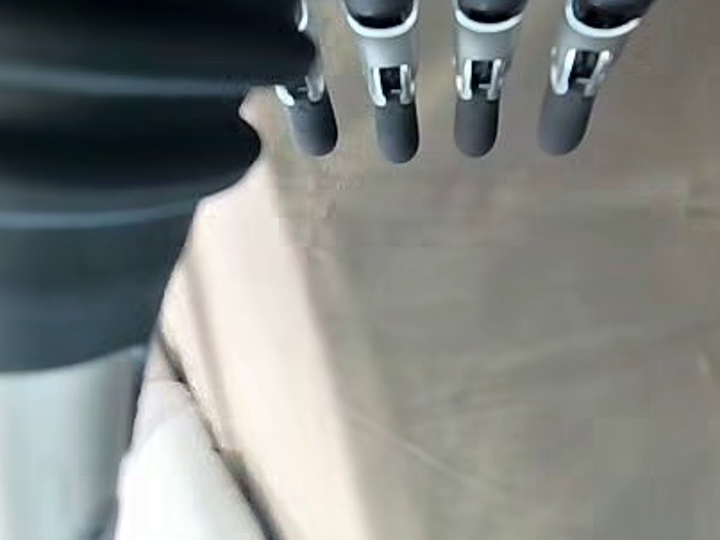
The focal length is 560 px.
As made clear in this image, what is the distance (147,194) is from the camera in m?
0.062

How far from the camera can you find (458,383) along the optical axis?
0.319m

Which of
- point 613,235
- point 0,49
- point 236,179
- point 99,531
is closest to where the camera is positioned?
point 0,49

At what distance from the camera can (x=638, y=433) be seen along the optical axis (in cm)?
35.5

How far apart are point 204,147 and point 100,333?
1.06 inches

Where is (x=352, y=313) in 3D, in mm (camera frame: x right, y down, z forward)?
(-4, 24, 308)

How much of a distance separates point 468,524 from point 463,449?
0.129ft

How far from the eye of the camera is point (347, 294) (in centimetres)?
30.9

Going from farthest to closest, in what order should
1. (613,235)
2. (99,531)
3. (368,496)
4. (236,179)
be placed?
(613,235)
(368,496)
(99,531)
(236,179)

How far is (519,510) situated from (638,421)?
10.2 cm

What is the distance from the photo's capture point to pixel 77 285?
0.220 ft

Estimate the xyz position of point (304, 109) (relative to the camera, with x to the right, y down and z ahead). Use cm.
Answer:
(-1.5, -4.3, 15.1)

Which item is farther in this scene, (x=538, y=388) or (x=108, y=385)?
(x=538, y=388)

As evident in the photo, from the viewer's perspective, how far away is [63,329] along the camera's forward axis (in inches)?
2.73

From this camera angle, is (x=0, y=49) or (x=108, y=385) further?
(x=108, y=385)

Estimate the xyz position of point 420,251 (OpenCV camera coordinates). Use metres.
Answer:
(0.035, -0.011, 0.321)

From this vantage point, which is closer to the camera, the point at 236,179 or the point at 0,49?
the point at 0,49

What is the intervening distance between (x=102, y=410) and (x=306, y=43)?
0.200 ft

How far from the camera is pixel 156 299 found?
0.275ft

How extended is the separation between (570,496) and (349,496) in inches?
5.27

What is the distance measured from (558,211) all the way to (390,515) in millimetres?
207

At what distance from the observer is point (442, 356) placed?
1.042 ft

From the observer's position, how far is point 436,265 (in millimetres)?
323
